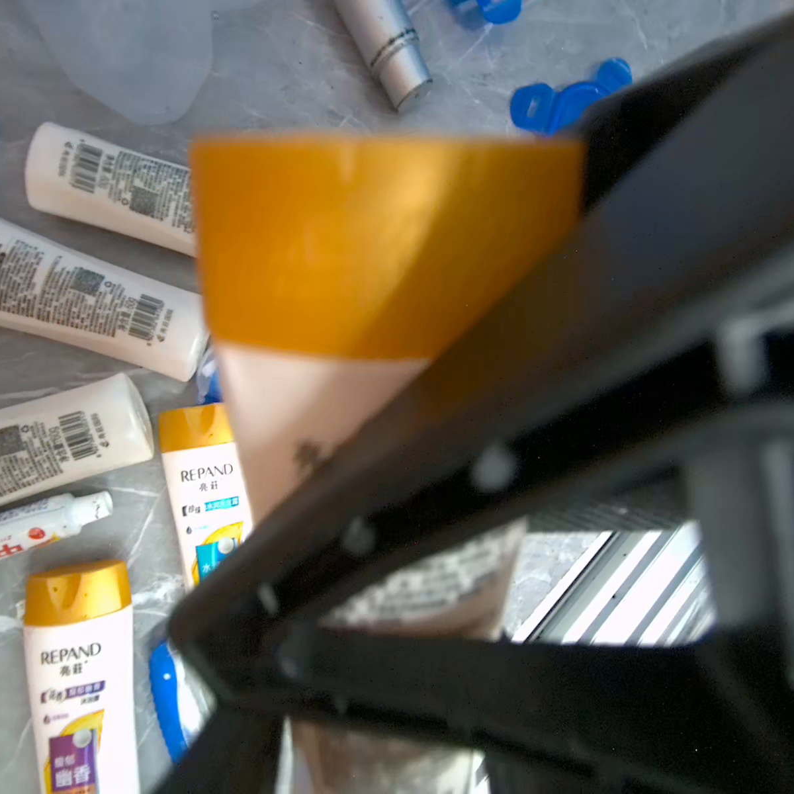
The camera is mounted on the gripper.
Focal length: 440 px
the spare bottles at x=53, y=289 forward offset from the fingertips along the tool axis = 125 mm
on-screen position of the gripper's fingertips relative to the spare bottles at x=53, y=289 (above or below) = below
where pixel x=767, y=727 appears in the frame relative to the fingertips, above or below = below
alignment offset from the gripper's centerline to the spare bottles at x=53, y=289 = 141 mm to the left; 38 mm up
